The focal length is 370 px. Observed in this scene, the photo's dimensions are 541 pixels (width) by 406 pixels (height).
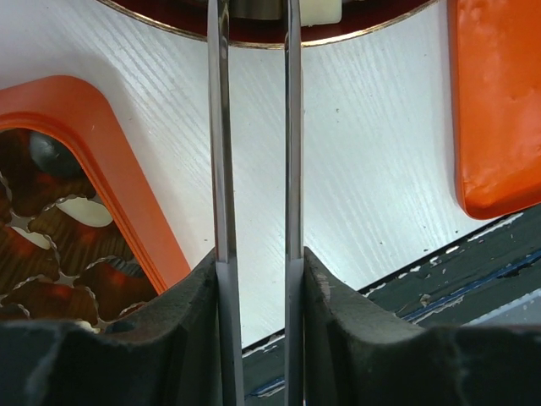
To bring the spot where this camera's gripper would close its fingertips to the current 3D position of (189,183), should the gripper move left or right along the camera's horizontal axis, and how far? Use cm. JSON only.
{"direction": "left", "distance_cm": 4.8}

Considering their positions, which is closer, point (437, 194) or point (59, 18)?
point (59, 18)

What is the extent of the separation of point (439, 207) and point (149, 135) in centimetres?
21.6

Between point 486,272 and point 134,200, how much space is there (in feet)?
1.016

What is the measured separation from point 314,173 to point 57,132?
0.152m

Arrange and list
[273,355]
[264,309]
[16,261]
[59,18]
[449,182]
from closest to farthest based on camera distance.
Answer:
1. [59,18]
2. [16,261]
3. [449,182]
4. [264,309]
5. [273,355]

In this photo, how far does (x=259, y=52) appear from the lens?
0.195 metres

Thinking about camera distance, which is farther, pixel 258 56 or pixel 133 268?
pixel 133 268

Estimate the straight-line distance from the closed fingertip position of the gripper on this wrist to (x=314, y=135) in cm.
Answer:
10.5

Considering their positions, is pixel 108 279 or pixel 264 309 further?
pixel 264 309

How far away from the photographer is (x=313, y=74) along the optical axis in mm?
206

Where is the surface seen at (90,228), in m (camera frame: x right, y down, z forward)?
(-0.109, 0.016, 0.218)

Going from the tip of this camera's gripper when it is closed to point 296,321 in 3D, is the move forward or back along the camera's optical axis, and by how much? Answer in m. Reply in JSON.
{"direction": "back", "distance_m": 0.039}

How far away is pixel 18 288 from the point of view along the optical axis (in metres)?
0.206

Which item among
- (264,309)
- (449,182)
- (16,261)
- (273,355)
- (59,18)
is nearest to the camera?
(59,18)

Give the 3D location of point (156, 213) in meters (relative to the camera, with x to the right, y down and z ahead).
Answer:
(-0.072, 0.007, 0.230)

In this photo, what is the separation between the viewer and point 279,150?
23.0 centimetres

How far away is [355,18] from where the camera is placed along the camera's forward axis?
0.173m

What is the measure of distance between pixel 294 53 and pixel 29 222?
5.85 inches

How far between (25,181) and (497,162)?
0.293 m

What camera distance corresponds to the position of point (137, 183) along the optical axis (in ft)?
0.683

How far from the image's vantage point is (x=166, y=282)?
0.690 ft

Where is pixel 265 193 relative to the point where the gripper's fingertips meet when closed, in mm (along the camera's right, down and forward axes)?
(0, -26, 98)

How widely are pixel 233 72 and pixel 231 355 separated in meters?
0.148

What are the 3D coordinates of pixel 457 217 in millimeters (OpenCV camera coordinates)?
(148, 12, 289)

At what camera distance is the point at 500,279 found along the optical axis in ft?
1.103

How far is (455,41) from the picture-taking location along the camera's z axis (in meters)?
0.204
